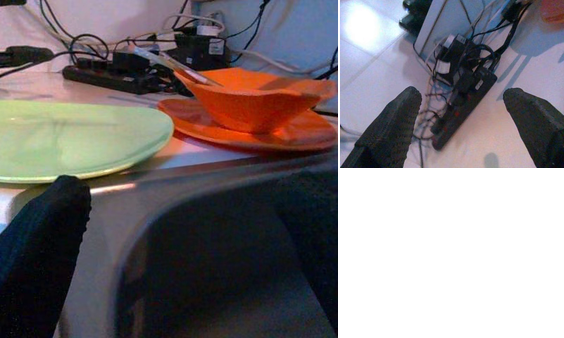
Input: Depth check: is the point at column 407, row 125 in front of the black power strip seen at column 462, row 101 from the camera's point of view?
A) Yes
B) No
Output: A
Input: How far is the point at column 376, row 122 from me, looking through this camera?
A) 19mm
B) 35mm
C) 66mm
D) 10mm
Output: C
Input: Depth of the point at column 398, row 141 from the viewer?
A) 137mm
B) 68mm
Output: B
Input: I'd like the distance from the camera to the point at column 476, row 145.
A) 172mm
B) 252mm
Output: B
Input: From this vantage point, how far off is the point at column 518, row 76?
A) 560mm
B) 259mm
C) 2618mm
D) 1210mm
Output: B
